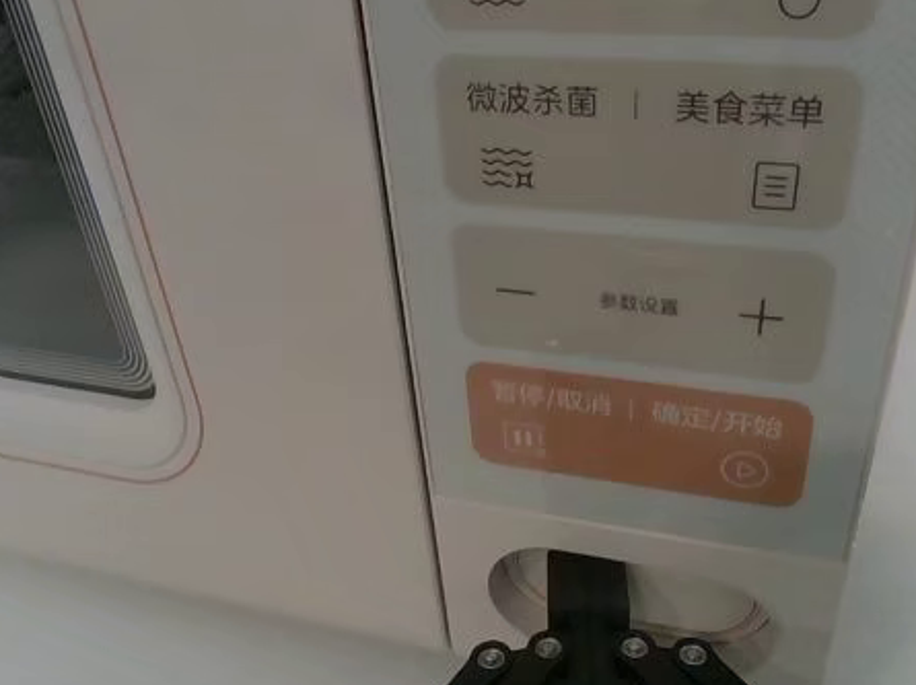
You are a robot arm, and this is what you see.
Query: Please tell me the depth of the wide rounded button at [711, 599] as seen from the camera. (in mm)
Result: 164 millimeters.
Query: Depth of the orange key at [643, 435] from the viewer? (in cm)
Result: 13.8 centimeters.
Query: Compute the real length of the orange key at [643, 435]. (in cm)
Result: 5.8 centimeters.
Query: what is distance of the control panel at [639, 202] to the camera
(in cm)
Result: 11.7 centimeters.
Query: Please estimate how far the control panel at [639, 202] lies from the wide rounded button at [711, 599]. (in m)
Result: 0.091 meters.
